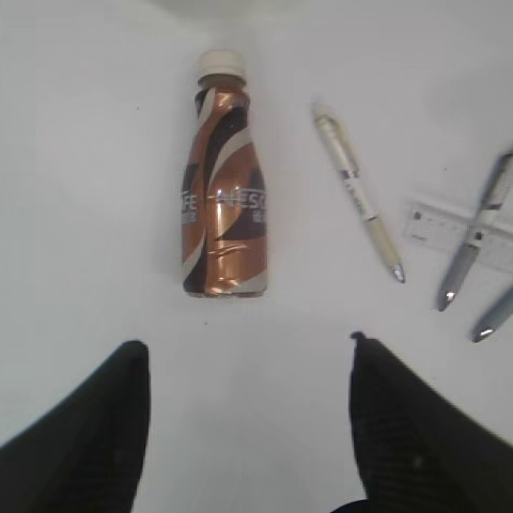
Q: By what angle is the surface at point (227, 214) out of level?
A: 4°
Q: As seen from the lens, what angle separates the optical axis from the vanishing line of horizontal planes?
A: 81°
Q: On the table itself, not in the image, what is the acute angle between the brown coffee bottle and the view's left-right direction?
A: 89°
